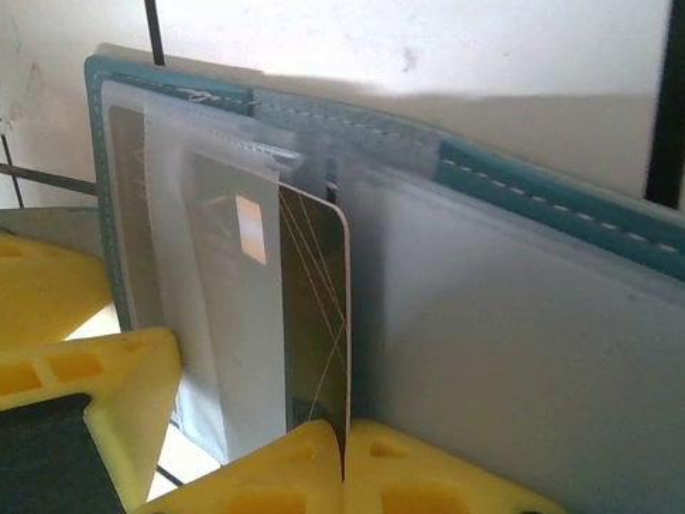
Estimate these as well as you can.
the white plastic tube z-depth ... can't see any white plastic tube
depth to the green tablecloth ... can't see any green tablecloth
